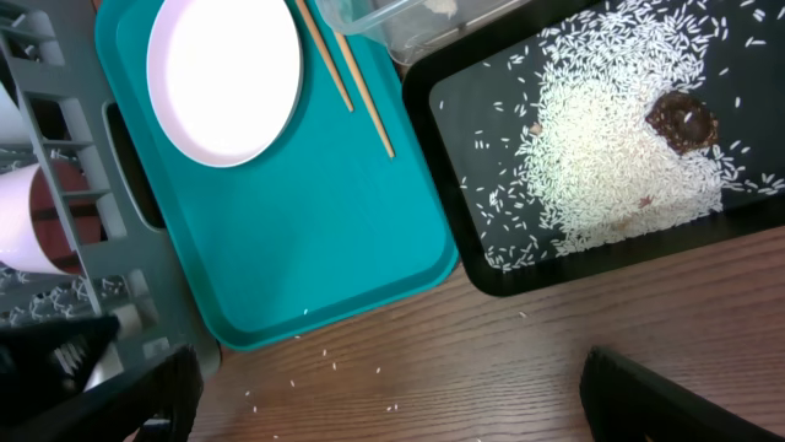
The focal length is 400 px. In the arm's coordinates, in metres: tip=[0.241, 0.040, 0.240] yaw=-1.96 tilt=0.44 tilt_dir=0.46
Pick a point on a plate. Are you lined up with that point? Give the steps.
Plate: pixel (225, 54)
Where the gripper would land: (491, 223)
Offset right in the image ≈ -0.265 m
Offset up in the image ≈ 0.154 m
Image right, in the arm's axes = (cos(yaw), sin(yaw)) = (cos(-1.96), sin(-1.96)) = (-0.379, -0.925)
Image up, in the arm's axes = (-sin(yaw), cos(yaw)) = (0.925, -0.379)
Move = offset right × image right + offset up × image up = -0.265 × (-0.379, -0.925) + 0.154 × (0.925, -0.379) = (0.243, 0.187) m
Goal = tip + move = (0.241, 0.040) + (0.243, 0.187) = (0.484, 0.227) m
Length of the move = √(0.243² + 0.187²) = 0.307 m
Lined up (within 0.02 m)? 0.307 ≥ 0.02, so no
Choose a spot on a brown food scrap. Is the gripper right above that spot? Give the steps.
Brown food scrap: pixel (682, 120)
Where the gripper would land: (491, 223)
Offset right in the image ≈ 0.120 m
Offset up in the image ≈ 0.077 m
Image right, in the arm's axes = (cos(yaw), sin(yaw)) = (cos(-1.96), sin(-1.96)) = (-0.379, -0.925)
Image up, in the arm's axes = (-sin(yaw), cos(yaw)) = (0.925, -0.379)
Move = offset right × image right + offset up × image up = 0.120 × (-0.379, -0.925) + 0.077 × (0.925, -0.379) = (0.026, -0.140) m
Goal = tip + move = (0.241, 0.040) + (0.026, -0.140) = (0.267, -0.100) m
Length of the move = √(0.026² + (-0.140)²) = 0.142 m
Lined up (within 0.02 m)? 0.142 ≥ 0.02, so no
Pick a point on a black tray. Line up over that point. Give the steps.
Black tray: pixel (753, 214)
Where the gripper would land: (491, 223)
Offset right in the image ≈ 0.167 m
Offset up in the image ≈ 0.018 m
Image right, in the arm's axes = (cos(yaw), sin(yaw)) = (cos(-1.96), sin(-1.96)) = (-0.379, -0.925)
Image up, in the arm's axes = (-sin(yaw), cos(yaw)) = (0.925, -0.379)
Move = offset right × image right + offset up × image up = 0.167 × (-0.379, -0.925) + 0.018 × (0.925, -0.379) = (-0.047, -0.161) m
Goal = tip + move = (0.241, 0.040) + (-0.047, -0.161) = (0.194, -0.121) m
Length of the move = √((-0.047)² + (-0.161)²) = 0.168 m
Already lined up (within 0.02 m)? 0.168 ≥ 0.02, so no
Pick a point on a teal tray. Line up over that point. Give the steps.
Teal tray: pixel (309, 231)
Where the gripper would land: (491, 223)
Offset right in the image ≈ -0.173 m
Offset up in the image ≈ -0.019 m
Image right, in the arm's axes = (cos(yaw), sin(yaw)) = (cos(-1.96), sin(-1.96)) = (-0.379, -0.925)
Image up, in the arm's axes = (-sin(yaw), cos(yaw)) = (0.925, -0.379)
Move = offset right × image right + offset up × image up = -0.173 × (-0.379, -0.925) + (-0.019) × (0.925, -0.379) = (0.048, 0.167) m
Goal = tip + move = (0.241, 0.040) + (0.048, 0.167) = (0.289, 0.207) m
Length of the move = √(0.048² + 0.167²) = 0.174 m
Already lined up (within 0.02 m)? 0.174 ≥ 0.02, so no
